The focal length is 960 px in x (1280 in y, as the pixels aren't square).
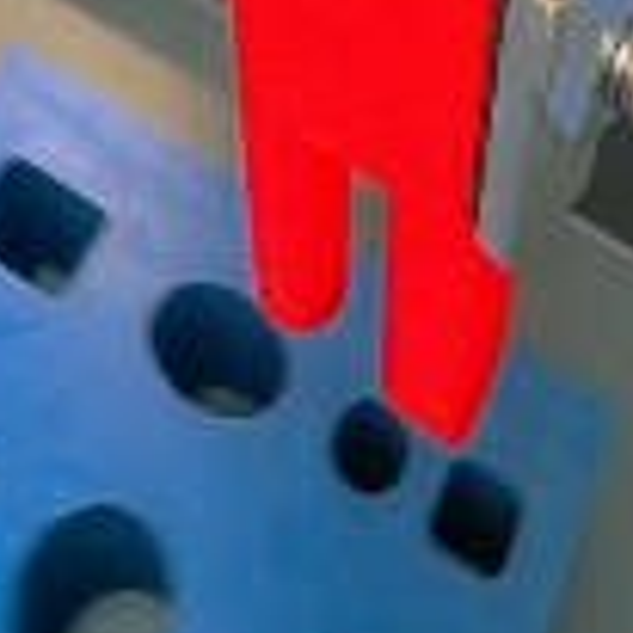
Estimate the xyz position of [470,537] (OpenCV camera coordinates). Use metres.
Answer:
(0.048, 0.051, 0.300)

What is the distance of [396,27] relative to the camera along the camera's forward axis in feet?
0.41

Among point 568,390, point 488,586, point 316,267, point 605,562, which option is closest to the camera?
point 316,267

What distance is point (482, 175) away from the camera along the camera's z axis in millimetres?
131

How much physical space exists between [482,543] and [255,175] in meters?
0.16

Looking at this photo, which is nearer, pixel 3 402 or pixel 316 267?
pixel 316 267

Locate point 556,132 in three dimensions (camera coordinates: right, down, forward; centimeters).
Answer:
(3.0, -1.7, 11.8)

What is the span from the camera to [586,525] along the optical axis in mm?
318

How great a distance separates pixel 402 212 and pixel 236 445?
0.14 meters

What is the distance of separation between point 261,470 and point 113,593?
0.07 meters

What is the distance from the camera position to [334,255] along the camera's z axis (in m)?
0.18

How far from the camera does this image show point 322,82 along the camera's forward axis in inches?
5.60

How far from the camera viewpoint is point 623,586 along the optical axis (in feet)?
1.02

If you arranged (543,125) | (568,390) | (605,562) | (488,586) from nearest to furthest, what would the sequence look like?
(543,125), (488,586), (568,390), (605,562)

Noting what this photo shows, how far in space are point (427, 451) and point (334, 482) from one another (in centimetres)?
2.7

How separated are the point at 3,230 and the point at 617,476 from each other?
0.22 m

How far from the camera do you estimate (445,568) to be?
26.1 centimetres

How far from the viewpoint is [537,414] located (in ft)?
0.92

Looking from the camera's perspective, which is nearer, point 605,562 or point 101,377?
point 101,377

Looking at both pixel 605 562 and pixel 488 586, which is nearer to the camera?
pixel 488 586

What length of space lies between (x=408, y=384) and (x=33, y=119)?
19.5 cm

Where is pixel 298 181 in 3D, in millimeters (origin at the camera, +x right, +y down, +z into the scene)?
(-3, -18, 166)

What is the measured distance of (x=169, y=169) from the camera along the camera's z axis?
31.7 cm
